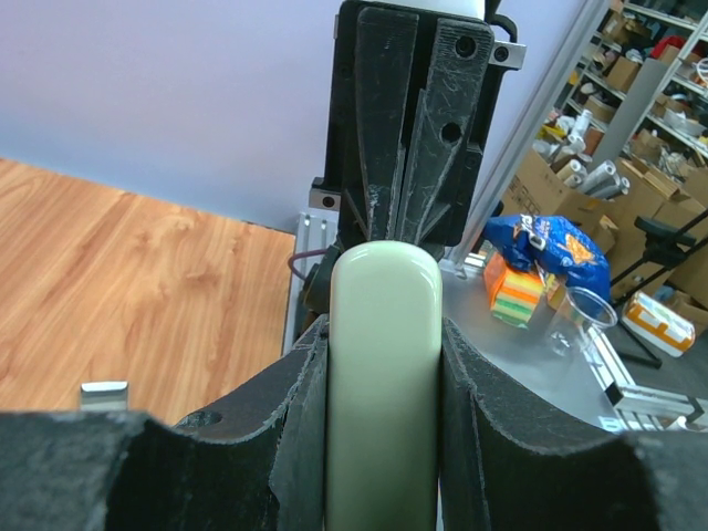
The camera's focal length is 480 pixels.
The camera is separated from the surface at 127,402 by 46.8 centimetres.
The camera is separated from the surface at 522,146 by 75.8 centimetres.
The camera is separated from the surface at 427,332 by 11.3 centimetres.
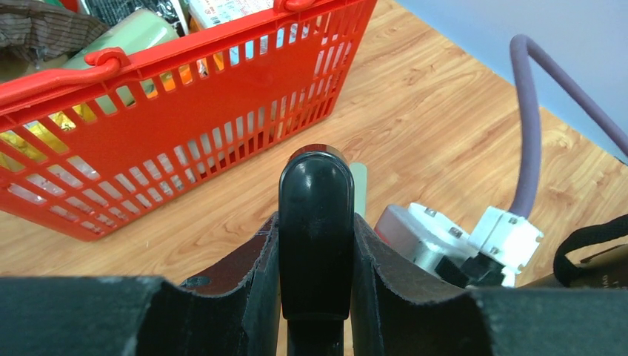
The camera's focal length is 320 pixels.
The camera is separated from the surface at 303,251 by 11.3 centimetres.
The camera is separated from the surface at 330,193 by 10.7 centimetres.
The camera is separated from the surface at 566,162 by 53.0 centimetres.
